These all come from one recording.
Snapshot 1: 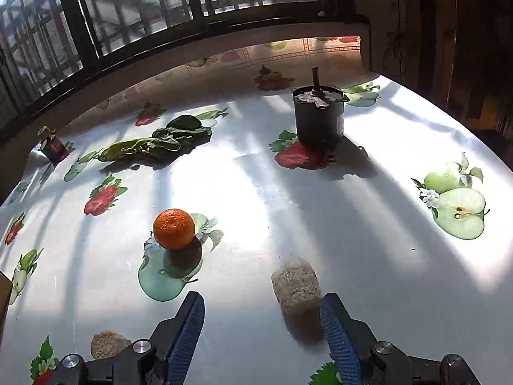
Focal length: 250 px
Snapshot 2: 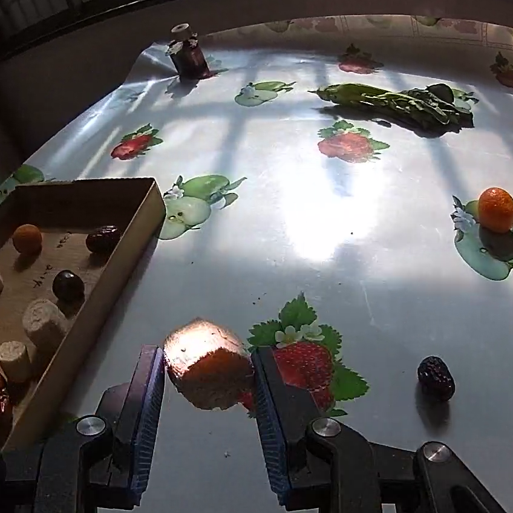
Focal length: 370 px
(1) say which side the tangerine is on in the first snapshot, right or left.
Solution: left
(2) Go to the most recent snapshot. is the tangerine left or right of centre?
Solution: right
